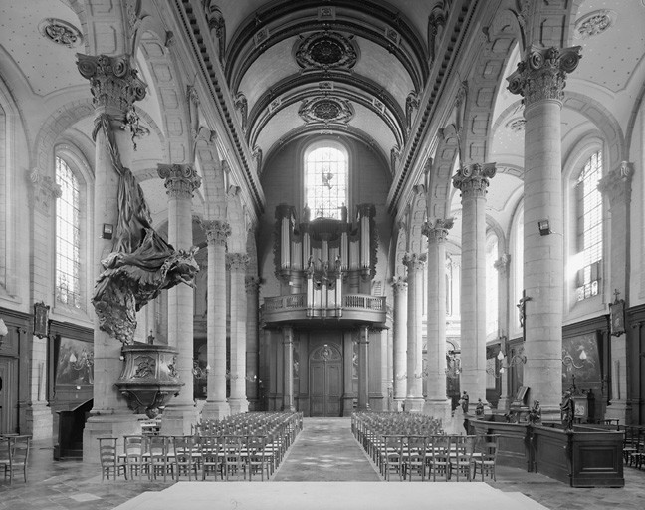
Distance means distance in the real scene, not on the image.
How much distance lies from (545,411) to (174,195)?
1176 cm

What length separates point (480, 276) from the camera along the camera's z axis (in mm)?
20938

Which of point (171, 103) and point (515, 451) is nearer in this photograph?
point (515, 451)

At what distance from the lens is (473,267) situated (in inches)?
825

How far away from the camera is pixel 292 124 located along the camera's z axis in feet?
136

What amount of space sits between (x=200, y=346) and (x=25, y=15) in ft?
79.9

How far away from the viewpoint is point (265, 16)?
2775 cm

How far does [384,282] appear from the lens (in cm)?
4281

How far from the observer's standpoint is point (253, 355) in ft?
132

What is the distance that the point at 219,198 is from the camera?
2689cm

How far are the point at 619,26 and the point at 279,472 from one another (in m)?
15.2

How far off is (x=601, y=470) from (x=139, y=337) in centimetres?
2537

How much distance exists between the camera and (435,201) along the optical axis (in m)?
26.5

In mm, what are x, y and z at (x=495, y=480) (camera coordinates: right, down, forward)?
(2940, 3838, 12391)

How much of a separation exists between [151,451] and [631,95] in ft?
60.0

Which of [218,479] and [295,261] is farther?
[295,261]

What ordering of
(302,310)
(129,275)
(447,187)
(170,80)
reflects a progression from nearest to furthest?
(129,275)
(170,80)
(447,187)
(302,310)

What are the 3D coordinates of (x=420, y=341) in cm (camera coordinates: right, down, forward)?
(459, 403, 3409)

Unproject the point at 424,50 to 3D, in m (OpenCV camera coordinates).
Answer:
(3.76, -7.53, 26.81)

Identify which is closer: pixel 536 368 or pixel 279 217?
pixel 536 368

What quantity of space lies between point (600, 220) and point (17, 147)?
19883 millimetres

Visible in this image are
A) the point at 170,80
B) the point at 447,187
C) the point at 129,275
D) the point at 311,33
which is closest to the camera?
the point at 129,275

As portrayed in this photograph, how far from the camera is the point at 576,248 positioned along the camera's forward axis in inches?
1115
